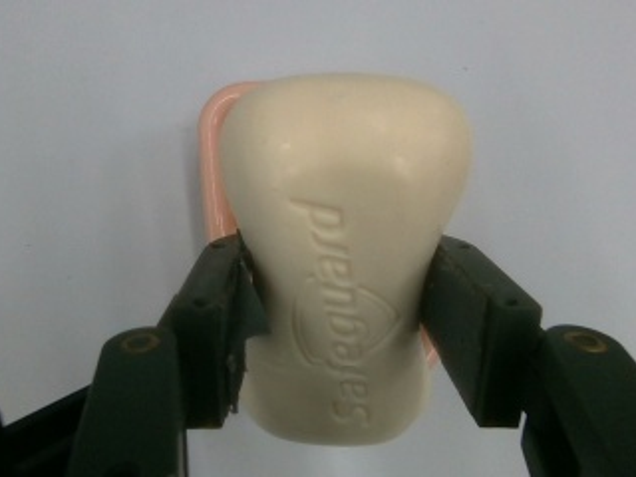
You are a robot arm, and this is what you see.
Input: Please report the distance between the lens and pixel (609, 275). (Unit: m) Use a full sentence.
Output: From where the picture was taken, pixel (609, 275) is about 0.214 meters away.
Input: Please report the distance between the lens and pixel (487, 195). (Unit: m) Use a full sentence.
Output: From where the picture was taken, pixel (487, 195) is about 0.208 meters away.
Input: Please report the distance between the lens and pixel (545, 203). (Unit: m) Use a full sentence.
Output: From where the picture was taken, pixel (545, 203) is about 0.212 meters away.
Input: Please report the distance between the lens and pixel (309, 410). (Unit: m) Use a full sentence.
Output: From where the picture was taken, pixel (309, 410) is about 0.097 meters away.
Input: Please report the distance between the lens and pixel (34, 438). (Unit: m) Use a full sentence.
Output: From where the picture was taken, pixel (34, 438) is about 0.059 meters away.
